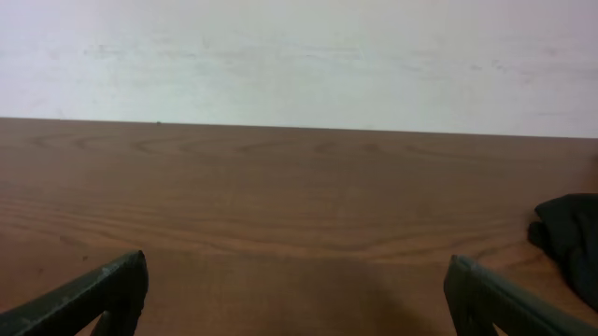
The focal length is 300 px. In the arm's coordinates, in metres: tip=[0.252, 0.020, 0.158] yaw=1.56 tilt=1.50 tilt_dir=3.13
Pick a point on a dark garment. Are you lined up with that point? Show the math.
Dark garment: pixel (563, 234)
Where the gripper would land if lowered vertically: below the picture
Offset right in the picture ≈ 0.274 m
Offset up in the picture ≈ 0.176 m
Picture right, in the arm's axes = (cos(yaw), sin(yaw)) = (cos(1.56), sin(1.56)) = (0.011, 1.000)
Picture up, in the arm's axes = (-sin(yaw), cos(yaw)) = (-1.000, 0.011)
Move = offset right × picture right + offset up × picture up = 0.274 × (0.011, 1.000) + 0.176 × (-1.000, 0.011) = (-0.173, 0.276) m
Goal = tip + move = (0.252, 0.020) + (-0.173, 0.276) = (0.079, 0.296) m
Distance to move = √((-0.173)² + 0.276²) = 0.326 m
Lined up (within 0.02 m)? 0.326 ≥ 0.02, so no
